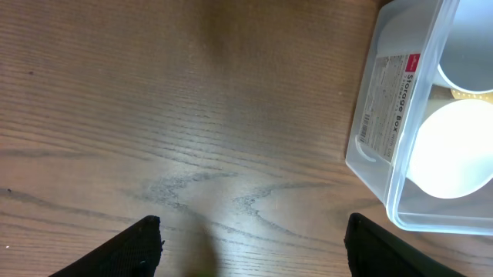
Which way, and how far, should the hand shift sideways to be centered on the container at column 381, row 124?
Answer: Right: 0.111 meters
Which way, and how far, should the hand shift sideways to be centered on the white cup?
Answer: Right: 0.153 meters
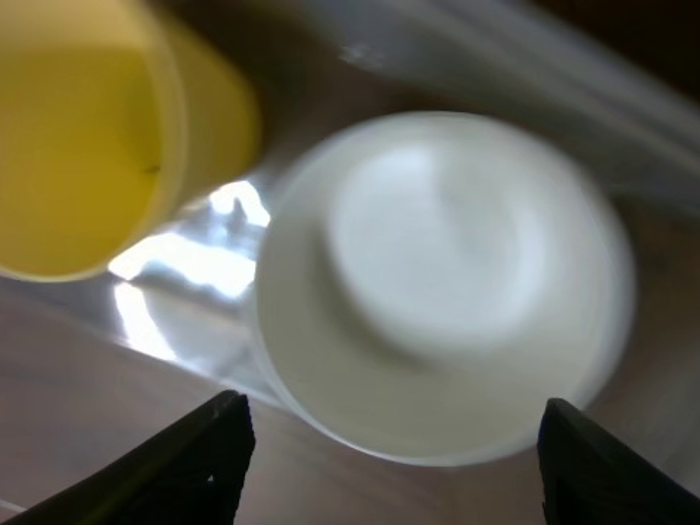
Which way, and how far, should the hand shift sideways to be centered on the bowl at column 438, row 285?
Answer: Right: 0.021 meters
